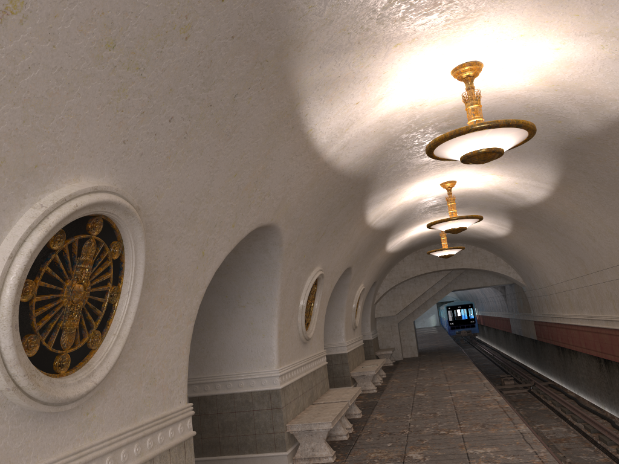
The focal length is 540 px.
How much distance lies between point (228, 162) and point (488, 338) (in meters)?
34.7

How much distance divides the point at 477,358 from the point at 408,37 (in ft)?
90.2

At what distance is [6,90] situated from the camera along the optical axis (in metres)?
2.14

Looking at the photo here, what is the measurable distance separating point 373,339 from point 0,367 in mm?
17396

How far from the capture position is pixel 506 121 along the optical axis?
4.58m

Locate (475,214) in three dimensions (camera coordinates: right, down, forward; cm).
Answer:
(405, -44, 1310)

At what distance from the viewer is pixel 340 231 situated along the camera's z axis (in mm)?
8797

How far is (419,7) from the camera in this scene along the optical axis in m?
3.96

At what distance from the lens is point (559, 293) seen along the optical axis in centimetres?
1439

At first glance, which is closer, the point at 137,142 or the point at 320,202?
the point at 137,142

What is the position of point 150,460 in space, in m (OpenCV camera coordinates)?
(-1.10, 1.58, 3.70)

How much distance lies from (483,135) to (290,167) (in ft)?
5.93

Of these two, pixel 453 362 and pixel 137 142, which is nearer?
pixel 137 142

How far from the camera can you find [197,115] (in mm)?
3405

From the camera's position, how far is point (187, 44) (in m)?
2.90

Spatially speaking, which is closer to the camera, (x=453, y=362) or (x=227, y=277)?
(x=227, y=277)

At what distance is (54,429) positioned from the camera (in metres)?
2.82

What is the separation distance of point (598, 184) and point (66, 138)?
7.48 meters

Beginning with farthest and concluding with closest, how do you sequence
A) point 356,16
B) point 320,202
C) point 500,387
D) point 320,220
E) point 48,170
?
point 500,387, point 320,220, point 320,202, point 356,16, point 48,170

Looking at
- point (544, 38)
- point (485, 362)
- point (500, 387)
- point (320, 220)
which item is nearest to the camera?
point (544, 38)

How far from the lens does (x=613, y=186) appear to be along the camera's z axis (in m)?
7.52

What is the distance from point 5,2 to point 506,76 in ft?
15.5

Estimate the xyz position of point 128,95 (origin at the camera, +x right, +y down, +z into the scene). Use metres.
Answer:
(-0.94, -0.71, 2.78)
